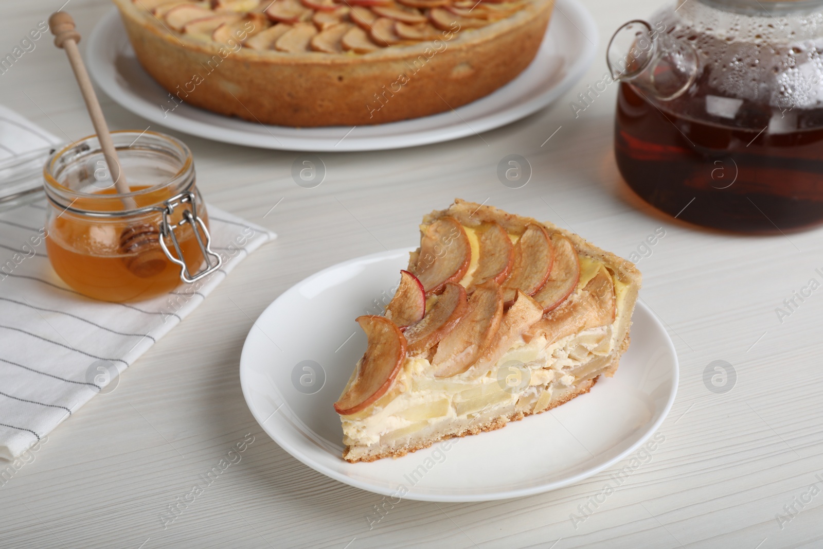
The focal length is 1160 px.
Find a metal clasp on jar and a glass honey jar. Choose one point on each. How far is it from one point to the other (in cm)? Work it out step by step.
Metal clasp on jar: pixel (173, 236), depth: about 54.8 cm
Glass honey jar: pixel (126, 222), depth: about 55.4 cm
Offset in the image plane: about 2.5 cm
Depth offset = 55.4 - 54.8 = 0.6 cm
Total distance = sqrt(offset in the image plane^2 + depth offset^2) = sqrt(2.5^2 + 0.6^2) = 2.6 cm
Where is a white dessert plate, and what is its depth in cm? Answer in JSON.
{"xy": [458, 466], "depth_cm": 48.3}
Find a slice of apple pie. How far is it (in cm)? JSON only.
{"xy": [485, 333], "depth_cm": 49.4}
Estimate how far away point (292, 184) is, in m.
0.675
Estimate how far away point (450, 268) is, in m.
0.534
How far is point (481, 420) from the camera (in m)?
0.508
